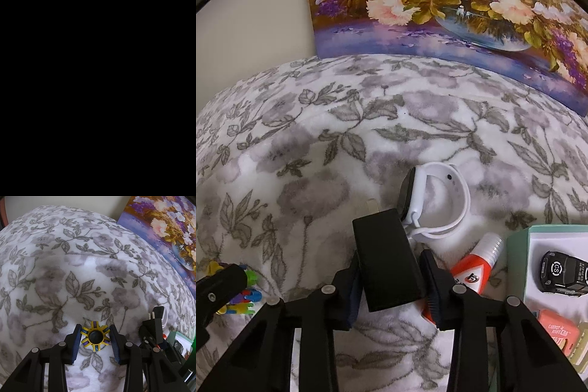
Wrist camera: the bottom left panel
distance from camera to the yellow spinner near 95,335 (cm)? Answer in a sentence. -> The yellow spinner near 95,335 sits 10.3 centimeters from the camera.
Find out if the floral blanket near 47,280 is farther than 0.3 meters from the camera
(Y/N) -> N
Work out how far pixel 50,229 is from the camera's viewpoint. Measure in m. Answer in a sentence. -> The camera is separated from pixel 50,229 by 0.205 meters.
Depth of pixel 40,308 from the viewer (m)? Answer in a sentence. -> Measured from the camera, pixel 40,308 is 0.138 meters away.
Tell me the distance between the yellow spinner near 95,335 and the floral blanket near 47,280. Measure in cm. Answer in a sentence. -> distance from the yellow spinner near 95,335 to the floral blanket near 47,280 is roughly 13.2 centimeters
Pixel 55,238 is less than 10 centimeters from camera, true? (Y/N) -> N
